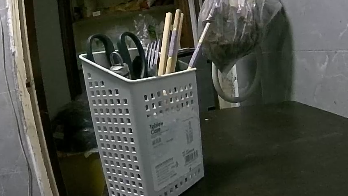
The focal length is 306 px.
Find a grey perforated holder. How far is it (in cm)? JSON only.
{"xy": [149, 138], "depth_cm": 31.8}
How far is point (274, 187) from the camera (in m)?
0.350
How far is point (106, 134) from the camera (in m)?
0.335
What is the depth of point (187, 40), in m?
2.220
